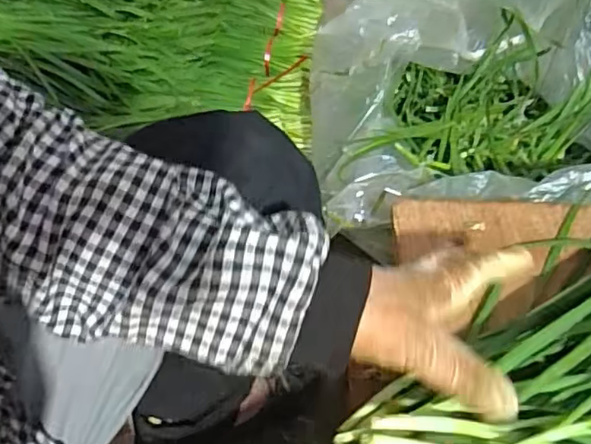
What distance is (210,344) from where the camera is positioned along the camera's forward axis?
1.023ft

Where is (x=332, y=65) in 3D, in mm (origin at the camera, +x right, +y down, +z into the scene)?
(48, -204, 735)

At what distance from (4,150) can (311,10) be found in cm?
78.4

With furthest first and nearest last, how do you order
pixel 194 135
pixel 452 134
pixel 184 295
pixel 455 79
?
pixel 455 79
pixel 452 134
pixel 194 135
pixel 184 295

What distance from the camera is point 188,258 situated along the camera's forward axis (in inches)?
11.80

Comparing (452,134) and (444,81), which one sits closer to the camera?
(452,134)

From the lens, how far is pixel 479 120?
0.774m

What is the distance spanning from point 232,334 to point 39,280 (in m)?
0.101

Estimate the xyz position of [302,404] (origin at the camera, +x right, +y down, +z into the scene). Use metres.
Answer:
(0.009, 0.221, 0.760)

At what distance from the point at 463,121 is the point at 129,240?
59.4cm

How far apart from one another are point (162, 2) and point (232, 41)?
15.4cm

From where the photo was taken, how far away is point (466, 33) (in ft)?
2.563

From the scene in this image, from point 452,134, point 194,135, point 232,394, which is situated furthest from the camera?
point 452,134

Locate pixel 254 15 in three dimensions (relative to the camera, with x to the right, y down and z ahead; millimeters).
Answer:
(-71, -362, 978)

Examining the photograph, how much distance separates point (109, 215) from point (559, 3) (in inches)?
26.88

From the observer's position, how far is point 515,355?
1.254 feet

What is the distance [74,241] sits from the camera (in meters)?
0.301

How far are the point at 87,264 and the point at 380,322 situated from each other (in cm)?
15.1

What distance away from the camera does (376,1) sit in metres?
0.735

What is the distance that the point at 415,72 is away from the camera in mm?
874

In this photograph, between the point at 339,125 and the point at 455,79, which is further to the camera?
the point at 455,79

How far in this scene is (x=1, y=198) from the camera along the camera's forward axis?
285mm

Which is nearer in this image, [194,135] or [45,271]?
[45,271]
